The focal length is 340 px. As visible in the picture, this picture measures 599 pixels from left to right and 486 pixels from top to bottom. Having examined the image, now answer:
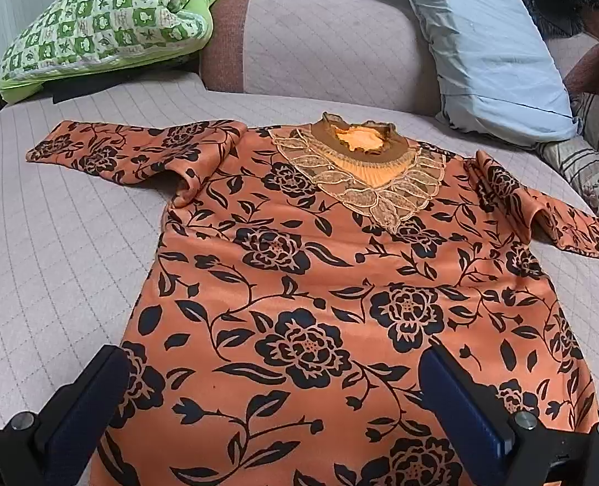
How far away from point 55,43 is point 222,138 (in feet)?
1.517

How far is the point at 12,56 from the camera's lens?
0.449 metres

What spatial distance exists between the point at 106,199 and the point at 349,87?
0.531 meters

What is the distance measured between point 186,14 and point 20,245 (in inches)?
20.62

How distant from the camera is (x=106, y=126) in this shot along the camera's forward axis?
0.482 metres

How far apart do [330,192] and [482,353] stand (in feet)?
0.860

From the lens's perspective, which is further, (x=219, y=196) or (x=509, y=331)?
(x=219, y=196)

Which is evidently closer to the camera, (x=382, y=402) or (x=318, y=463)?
(x=318, y=463)

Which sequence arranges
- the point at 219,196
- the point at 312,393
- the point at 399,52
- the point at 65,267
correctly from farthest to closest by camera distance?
the point at 399,52 > the point at 219,196 > the point at 65,267 > the point at 312,393

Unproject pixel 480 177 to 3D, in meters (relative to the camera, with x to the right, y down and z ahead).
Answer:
(0.295, -0.106, 0.491)

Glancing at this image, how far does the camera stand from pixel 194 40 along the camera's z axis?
52.4 cm

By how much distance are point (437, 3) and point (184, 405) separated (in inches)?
31.21

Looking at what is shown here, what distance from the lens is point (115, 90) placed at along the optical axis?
1.900 ft

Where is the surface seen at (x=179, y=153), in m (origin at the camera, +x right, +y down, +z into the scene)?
(-0.134, -0.102, 0.359)

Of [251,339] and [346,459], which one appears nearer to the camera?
[346,459]

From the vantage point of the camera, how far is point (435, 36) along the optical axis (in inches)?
22.41

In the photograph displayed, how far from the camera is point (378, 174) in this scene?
0.470 meters

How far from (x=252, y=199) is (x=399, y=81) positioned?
479 mm

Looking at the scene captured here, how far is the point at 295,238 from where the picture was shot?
347 millimetres

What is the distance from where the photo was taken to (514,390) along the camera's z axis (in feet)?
0.828

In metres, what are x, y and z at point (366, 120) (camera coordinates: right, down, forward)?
(0.118, -0.209, 0.552)

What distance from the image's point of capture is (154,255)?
1.074 feet

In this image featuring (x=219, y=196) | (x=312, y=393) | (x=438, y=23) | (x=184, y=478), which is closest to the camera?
(x=184, y=478)
